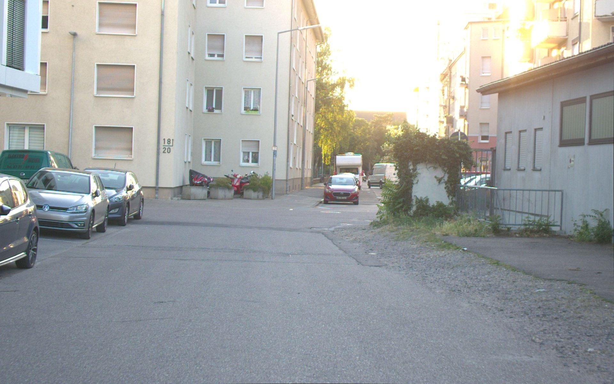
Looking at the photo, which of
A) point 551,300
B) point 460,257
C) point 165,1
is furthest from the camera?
point 165,1

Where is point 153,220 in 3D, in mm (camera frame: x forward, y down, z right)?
(31466, 921, -4349)

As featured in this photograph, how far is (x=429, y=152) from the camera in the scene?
31015 mm

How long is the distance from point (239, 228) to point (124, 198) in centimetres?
325

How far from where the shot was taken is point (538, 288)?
14.5m

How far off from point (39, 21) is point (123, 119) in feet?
59.8

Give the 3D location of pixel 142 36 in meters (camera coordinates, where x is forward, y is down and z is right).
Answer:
(48.81, -6.72, -7.23)

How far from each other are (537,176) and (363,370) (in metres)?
19.9

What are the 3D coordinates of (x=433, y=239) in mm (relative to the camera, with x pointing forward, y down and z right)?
(23761, 1114, 2781)

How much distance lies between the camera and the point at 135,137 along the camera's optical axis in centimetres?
4922

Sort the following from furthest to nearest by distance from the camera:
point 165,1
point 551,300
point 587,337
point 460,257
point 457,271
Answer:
point 165,1 > point 460,257 > point 457,271 > point 551,300 > point 587,337

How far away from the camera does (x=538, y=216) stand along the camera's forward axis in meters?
27.7

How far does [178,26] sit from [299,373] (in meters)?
41.7

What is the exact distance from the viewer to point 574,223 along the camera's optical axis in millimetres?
24530

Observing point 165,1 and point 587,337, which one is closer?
point 587,337

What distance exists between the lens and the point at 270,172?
215ft

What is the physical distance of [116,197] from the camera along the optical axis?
86.7ft

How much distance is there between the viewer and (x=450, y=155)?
102ft

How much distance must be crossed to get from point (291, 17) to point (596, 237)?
44.8 metres

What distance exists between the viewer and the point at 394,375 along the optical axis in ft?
27.6

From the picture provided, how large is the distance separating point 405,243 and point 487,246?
3555 mm

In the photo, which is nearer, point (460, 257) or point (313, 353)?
point (313, 353)

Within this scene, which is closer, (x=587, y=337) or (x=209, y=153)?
(x=587, y=337)
